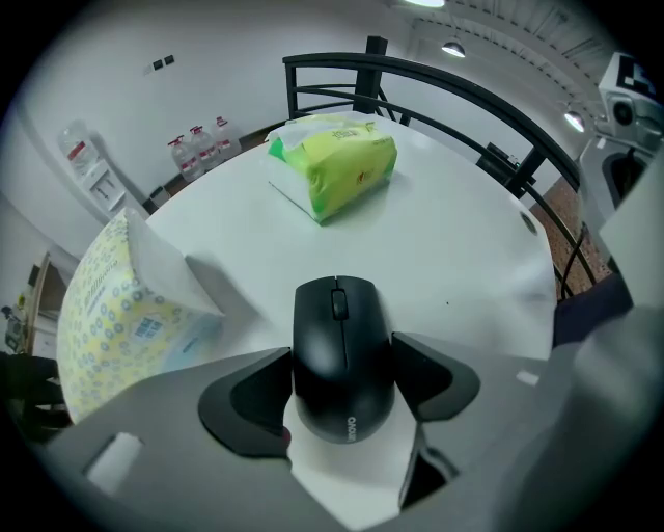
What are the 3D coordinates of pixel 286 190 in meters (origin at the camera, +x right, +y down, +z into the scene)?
(-0.051, -0.078, 0.156)

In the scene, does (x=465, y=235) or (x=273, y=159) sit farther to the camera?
(x=465, y=235)

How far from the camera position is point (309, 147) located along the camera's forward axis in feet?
0.379

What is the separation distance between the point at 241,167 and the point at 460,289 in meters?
0.328

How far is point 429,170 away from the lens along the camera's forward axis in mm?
229

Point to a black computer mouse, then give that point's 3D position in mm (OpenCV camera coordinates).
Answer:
(337,322), at (2, 39, 98)

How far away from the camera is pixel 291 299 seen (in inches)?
4.67

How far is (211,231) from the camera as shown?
0.144 metres

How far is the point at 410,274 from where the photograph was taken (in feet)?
0.442

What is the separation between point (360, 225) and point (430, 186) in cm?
15.2

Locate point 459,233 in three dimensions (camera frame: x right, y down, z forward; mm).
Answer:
(157, -38, 165)

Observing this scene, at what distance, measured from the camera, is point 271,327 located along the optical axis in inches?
4.24

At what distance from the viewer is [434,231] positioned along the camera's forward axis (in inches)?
6.39

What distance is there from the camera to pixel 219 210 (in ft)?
0.517

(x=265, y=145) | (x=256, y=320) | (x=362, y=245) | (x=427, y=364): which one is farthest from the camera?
(x=265, y=145)

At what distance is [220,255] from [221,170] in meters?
0.168

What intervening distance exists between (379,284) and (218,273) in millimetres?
144

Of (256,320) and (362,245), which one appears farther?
(362,245)
